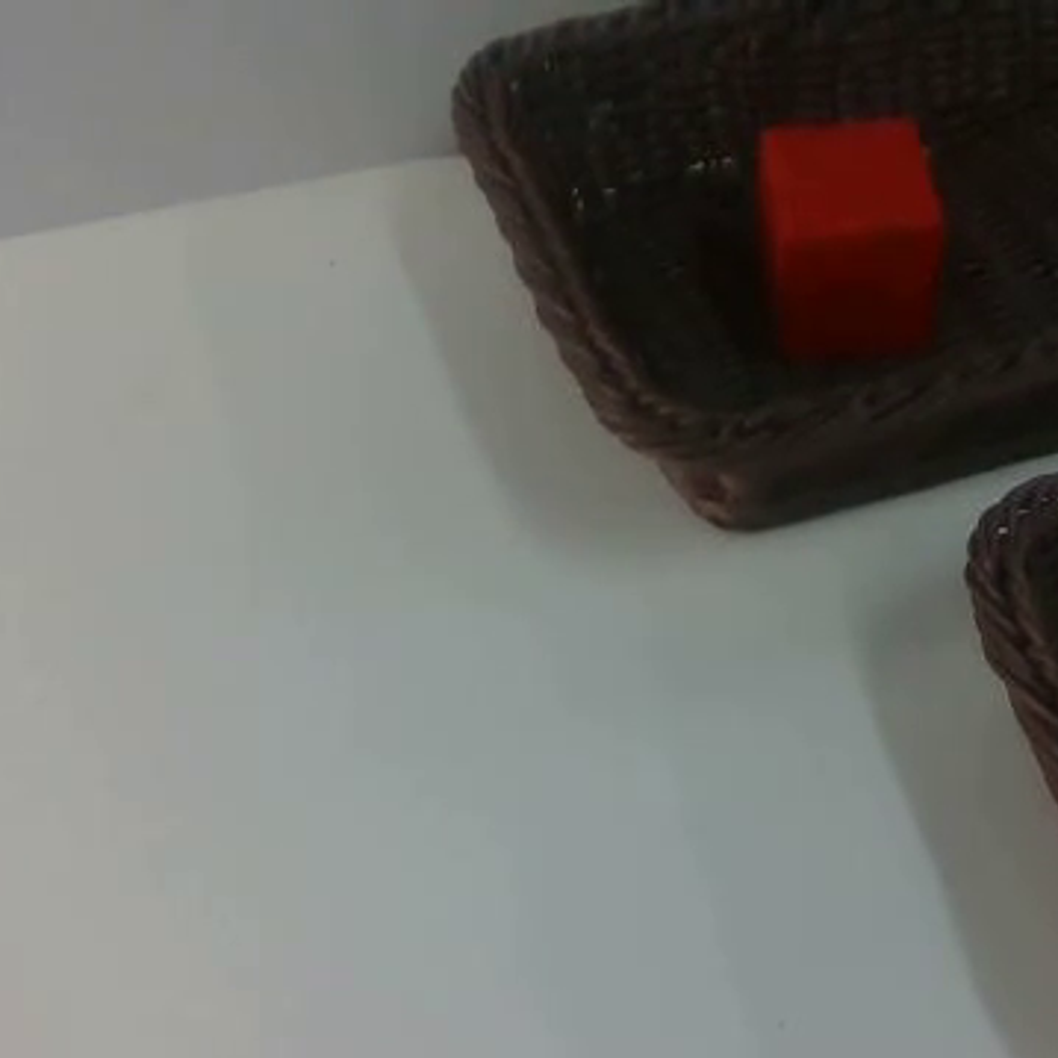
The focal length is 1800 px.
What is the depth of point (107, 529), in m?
0.549
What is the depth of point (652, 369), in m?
0.570
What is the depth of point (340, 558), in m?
0.546
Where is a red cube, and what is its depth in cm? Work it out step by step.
Pixel: (853, 204)
Edge pixels: (846, 126), (862, 358)
Apparent span = √((862 - 846)² + (358 - 126)²) = 233 px
Actual span ≈ 6.9 cm
Distance = focal length × actual span / apparent span = 1800 × 6.9 / 233 = 53.3 cm
